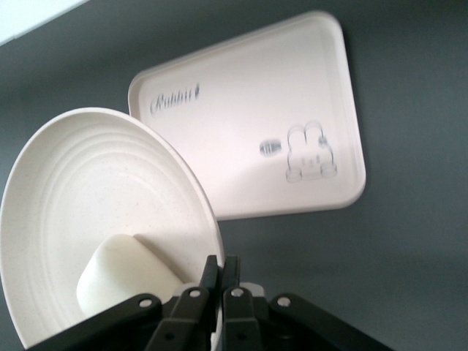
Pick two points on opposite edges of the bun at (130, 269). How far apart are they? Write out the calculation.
Real size ≈ 5.2 cm
Edge pixels: (79, 280), (163, 263)
Size in pixels = √((163 - 79)² + (280 - 263)²) = 86 px
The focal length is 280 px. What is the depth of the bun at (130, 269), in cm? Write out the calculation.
Distance from the camera = focal length × real size / size in pixels = 280 × 5.2 / 86 = 16.9 cm
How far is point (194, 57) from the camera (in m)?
0.38
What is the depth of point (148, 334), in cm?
10.7
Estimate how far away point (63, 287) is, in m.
0.21
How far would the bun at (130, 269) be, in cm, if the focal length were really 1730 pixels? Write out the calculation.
Distance from the camera = focal length × real size / size in pixels = 1730 × 5.2 / 86 = 104.6 cm
